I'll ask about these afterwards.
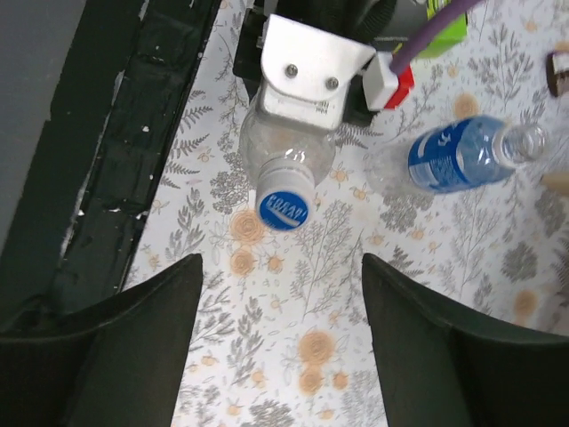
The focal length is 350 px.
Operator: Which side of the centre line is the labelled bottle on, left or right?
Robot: right
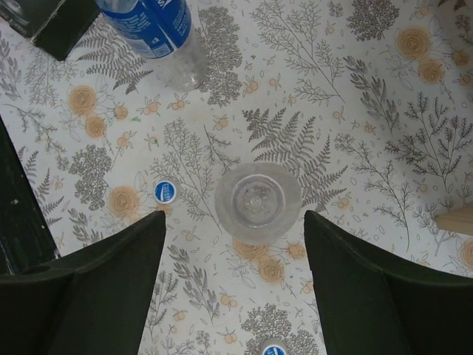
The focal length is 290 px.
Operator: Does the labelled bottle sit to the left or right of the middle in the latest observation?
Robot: left
